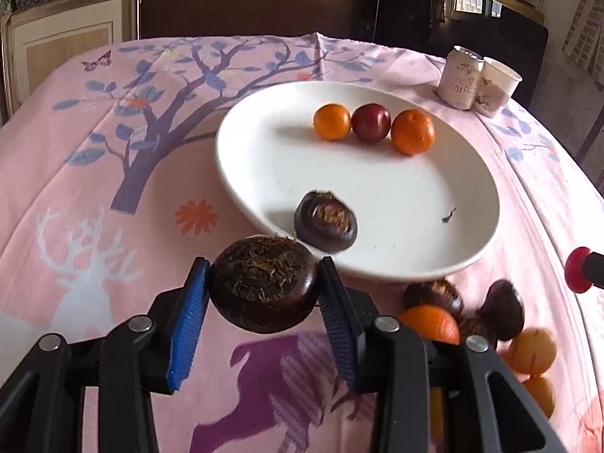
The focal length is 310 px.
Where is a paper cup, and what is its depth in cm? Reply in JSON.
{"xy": [499, 85], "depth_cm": 34.7}
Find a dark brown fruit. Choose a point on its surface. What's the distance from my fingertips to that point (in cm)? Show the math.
Where the fingertips would meet: at (261, 270), depth ≈ 13.1 cm
Dark brown fruit: at (263, 291), depth ≈ 10.1 cm
Forward = object depth - fingertip depth = 10.1 - 13.1 = -3.0 cm
Right of the fingertips ≈ 0.1 cm
Down from the fingertips ≈ 0.0 cm
Straight-line distance = √(forward² + right² + down²) = √((-3.0)² + 0.1² + 0.0²) = 3.0 cm
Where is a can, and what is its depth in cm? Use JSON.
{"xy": [459, 85], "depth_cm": 37.4}
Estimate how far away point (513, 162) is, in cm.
30.5
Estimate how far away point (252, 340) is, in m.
0.164
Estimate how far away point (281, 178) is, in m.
0.253
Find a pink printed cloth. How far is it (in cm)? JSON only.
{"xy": [65, 211], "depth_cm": 21.7}
